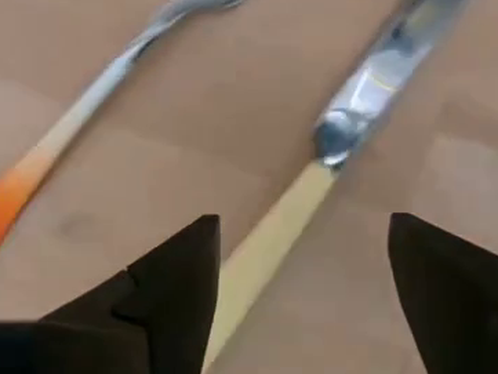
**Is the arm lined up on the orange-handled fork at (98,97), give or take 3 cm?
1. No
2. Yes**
1

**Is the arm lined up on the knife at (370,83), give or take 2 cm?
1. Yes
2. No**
2

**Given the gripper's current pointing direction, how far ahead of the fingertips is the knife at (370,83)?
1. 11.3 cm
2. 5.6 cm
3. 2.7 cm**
2

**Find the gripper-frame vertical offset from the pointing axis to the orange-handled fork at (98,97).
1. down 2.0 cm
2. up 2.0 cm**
2

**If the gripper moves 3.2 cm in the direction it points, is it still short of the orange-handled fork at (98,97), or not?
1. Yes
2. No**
1

